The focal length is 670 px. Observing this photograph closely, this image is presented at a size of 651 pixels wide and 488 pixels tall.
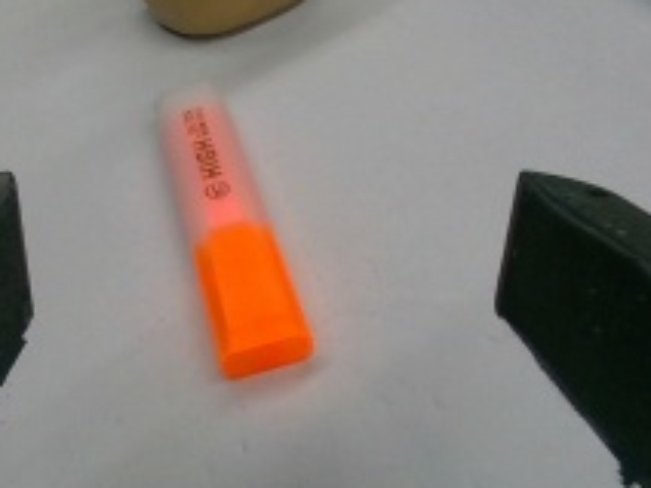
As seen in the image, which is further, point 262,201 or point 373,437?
point 262,201

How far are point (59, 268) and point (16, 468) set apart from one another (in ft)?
0.215

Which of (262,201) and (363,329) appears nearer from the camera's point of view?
(363,329)

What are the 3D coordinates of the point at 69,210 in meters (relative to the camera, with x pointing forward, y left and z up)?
(0.216, 0.087, 0.012)

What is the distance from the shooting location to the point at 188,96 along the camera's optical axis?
0.764ft

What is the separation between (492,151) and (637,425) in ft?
0.484

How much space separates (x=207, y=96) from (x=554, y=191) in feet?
0.520

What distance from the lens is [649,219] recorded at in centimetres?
9.5

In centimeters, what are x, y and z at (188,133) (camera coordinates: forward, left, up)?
(21.8, 4.6, 3.7)

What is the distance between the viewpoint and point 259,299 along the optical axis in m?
0.171

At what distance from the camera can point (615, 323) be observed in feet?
0.287

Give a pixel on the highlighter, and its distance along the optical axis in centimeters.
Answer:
(234, 240), 18.4 centimeters

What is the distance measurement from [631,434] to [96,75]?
0.809 ft

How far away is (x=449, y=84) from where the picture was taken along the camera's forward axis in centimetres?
24.9

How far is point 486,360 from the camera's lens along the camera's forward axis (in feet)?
0.562

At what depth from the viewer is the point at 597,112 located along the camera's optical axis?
0.234 metres

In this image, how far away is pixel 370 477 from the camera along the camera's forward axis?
152mm

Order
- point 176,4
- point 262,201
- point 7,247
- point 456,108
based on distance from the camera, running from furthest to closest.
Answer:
point 176,4 > point 456,108 > point 262,201 > point 7,247
